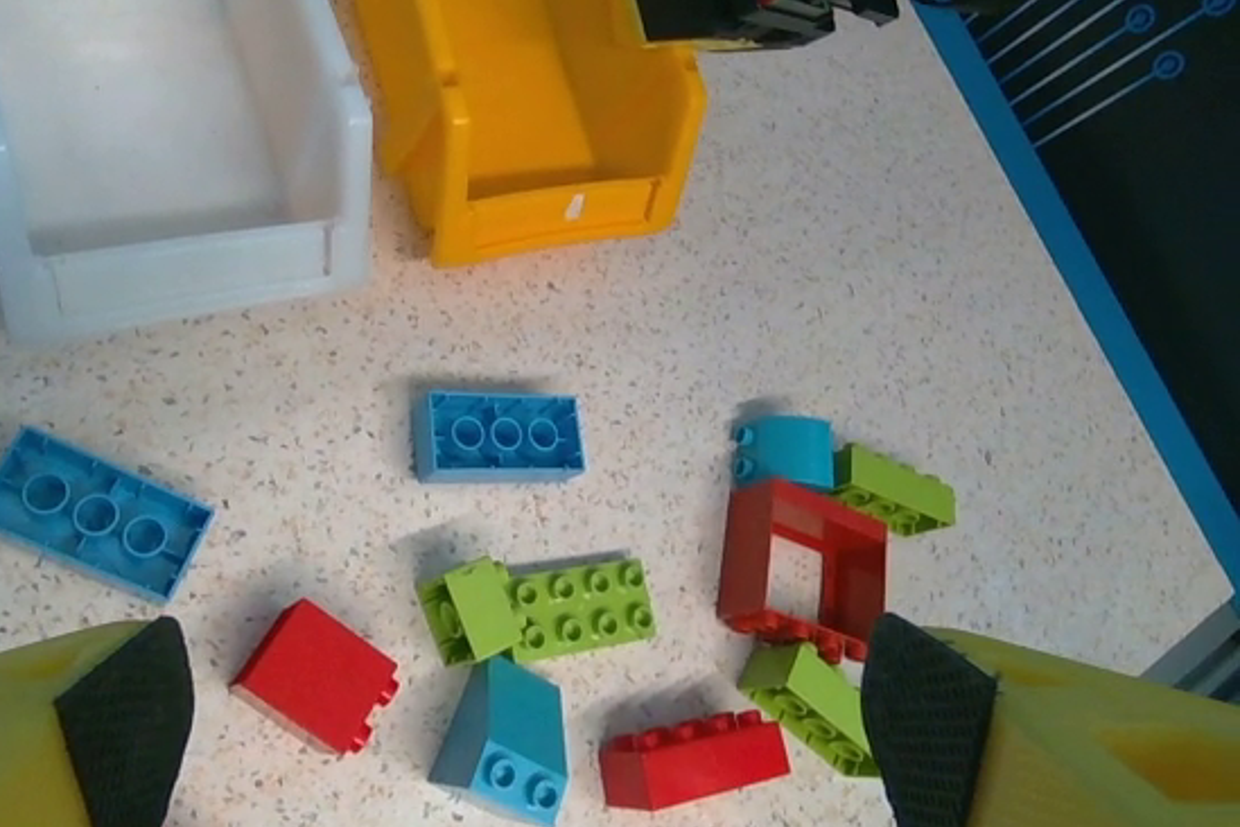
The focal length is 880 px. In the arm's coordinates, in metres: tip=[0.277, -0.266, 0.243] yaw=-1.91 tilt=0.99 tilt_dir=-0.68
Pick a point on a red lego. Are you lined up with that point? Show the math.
Red lego: pixel (315, 674)
Where the gripper would land, going straight down: (210, 726)
Gap right in the picture ≈ 0.024 m
Gap up in the picture ≈ 0.015 m
Picture right, in the arm's axes = (cos(yaw), sin(yaw)) = (cos(-1.91), sin(-1.91)) = (-0.333, -0.943)
Picture up, in the arm's axes = (-sin(yaw), cos(yaw)) = (0.943, -0.333)
Move = gap right · picture right + gap up · picture up = 0.024 · (-0.333, -0.943) + 0.015 · (0.943, -0.333) = (0.006, -0.028) m
Target = tip + move = (0.277, -0.266) + (0.006, -0.028) = (0.283, -0.294) m
Length of the move = √(0.006² + (-0.028)²) = 0.029 m
Lined up (within 0.02 m)? 0.029 ≥ 0.02, so no
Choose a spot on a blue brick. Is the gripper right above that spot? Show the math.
Blue brick: pixel (468, 437)
Where the gripper would land, going straight down: (210, 726)
Gap right in the picture ≈ 0.078 m
Gap up in the picture ≈ 0.105 m
Picture right, in the arm's axes = (cos(yaw), sin(yaw)) = (cos(-1.91), sin(-1.91)) = (-0.333, -0.943)
Picture up, in the arm's axes = (-sin(yaw), cos(yaw)) = (0.943, -0.333)
Move = gap right · picture right + gap up · picture up = 0.078 · (-0.333, -0.943) + 0.105 · (0.943, -0.333) = (0.073, -0.109) m
Target = tip + move = (0.277, -0.266) + (0.073, -0.109) = (0.350, -0.375) m
Length of the move = √(0.073² + (-0.109)²) = 0.131 m
Lined up (within 0.02 m)? 0.131 ≥ 0.02, so no
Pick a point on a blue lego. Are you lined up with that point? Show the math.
Blue lego: pixel (53, 495)
Where the gripper would land, going straight down: (210, 726)
Gap right in the picture ≈ -0.059 m
Gap up in the picture ≈ 0.064 m
Picture right, in the arm's axes = (cos(yaw), sin(yaw)) = (cos(-1.91), sin(-1.91)) = (-0.333, -0.943)
Picture up, in the arm's axes = (-sin(yaw), cos(yaw)) = (0.943, -0.333)
Move = gap right · picture right + gap up · picture up = -0.059 · (-0.333, -0.943) + 0.064 · (0.943, -0.333) = (0.080, 0.034) m
Target = tip + move = (0.277, -0.266) + (0.080, 0.034) = (0.357, -0.232) m
Length of the move = √(0.080² + 0.034²) = 0.087 m
Lined up (within 0.02 m)? 0.087 ≥ 0.02, so no
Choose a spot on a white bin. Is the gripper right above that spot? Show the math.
White bin: pixel (163, 105)
Where the gripper would land, going straight down: (210, 726)
Gap right in the picture ≈ -0.053 m
Gap up in the picture ≈ 0.228 m
Picture right, in the arm's axes = (cos(yaw), sin(yaw)) = (cos(-1.91), sin(-1.91)) = (-0.333, -0.943)
Picture up, in the arm's axes = (-sin(yaw), cos(yaw)) = (0.943, -0.333)
Move = gap right · picture right + gap up · picture up = -0.053 · (-0.333, -0.943) + 0.228 · (0.943, -0.333) = (0.233, -0.026) m
Target = tip + move = (0.277, -0.266) + (0.233, -0.026) = (0.510, -0.292) m
Length of the move = √(0.233² + (-0.026)²) = 0.234 m
Lined up (within 0.02 m)? 0.234 ≥ 0.02, so no
